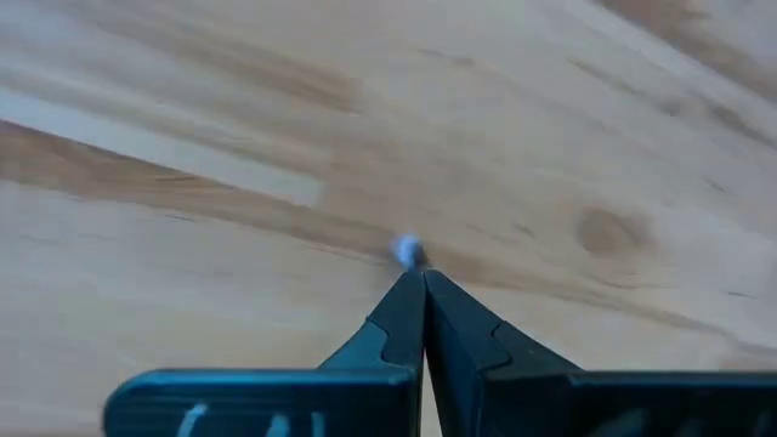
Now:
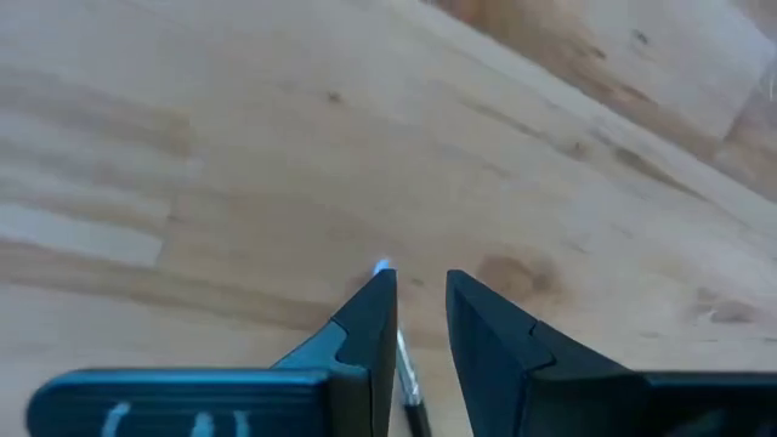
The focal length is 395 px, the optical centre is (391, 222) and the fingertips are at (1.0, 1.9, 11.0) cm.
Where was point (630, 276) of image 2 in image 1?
[717, 231]
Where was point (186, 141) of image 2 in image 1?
[350, 99]
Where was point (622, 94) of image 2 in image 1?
[722, 53]
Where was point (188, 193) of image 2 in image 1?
[348, 144]
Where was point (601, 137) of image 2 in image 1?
[700, 96]
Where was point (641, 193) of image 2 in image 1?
[734, 149]
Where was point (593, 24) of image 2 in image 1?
out of view
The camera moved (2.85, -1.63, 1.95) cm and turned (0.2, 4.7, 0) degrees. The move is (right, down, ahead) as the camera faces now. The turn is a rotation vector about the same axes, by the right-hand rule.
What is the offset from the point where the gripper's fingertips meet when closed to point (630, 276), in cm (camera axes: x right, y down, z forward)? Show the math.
In image 1: (717, 231)
Lens distortion: small
Without the rotation = (717, 231) rotated by (-0.2, -4.7, 0) degrees = (666, 232)
Disparity in y = 232 - 276 = -44 px
Pixels from centre = 232 - 222 = 10 px
Depth = (focal length * move down - pixels from centre * move ahead) / disparity = (395 * (-1.63) - 10 * 1.95) / (-44) = (-643.85 - 19.5) / (-44) = -663.35 / (-44) = 15.1 cm
Right of the camera ≈ 9.3 cm
Down from the camera ≈ 2.1 cm
From the fingertips = (right, down, depth) - fingertips = (9.3, 2.1, 15.1) - (1.0, 1.9, 11.0) = (8.3, 0.2, 4.1) cm
Between the fingers? no
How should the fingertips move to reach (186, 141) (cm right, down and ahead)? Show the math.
In image 1: (350, 99)
Lens distortion: small
Without the rotation = (350, 99) rotated by (-0.2, -4.7, 0) degrees = (317, 99)
Disparity in x = 317 - 186 = 131 px
Pixels from centre = 317 - 391 = -74 px
Depth = (focal length * move right - pixels from centre * move ahead) / disparity = (395 * 2.85 - (-74) * 1.95) / 131 = (1125.75 - (-144.3)) / 131 = 1270.05 / 131 = 9.7 cm
Right of the camera = (x - centre x) * depth / focal length = (186 - 391) * 9.7 / 395 = -5.0 cm
Down from the camera = (y - centre y) * depth / focal length = (141 - 222) * 9.7 / 395 = -2.0 cm
From the fingertips = (right, down, depth) - fingertips = (-5.0, -2.0, 9.7) - (1.0, 1.9, 11.0) = (-6.0, -3.9, -1.3) cm
Between the fingers? no
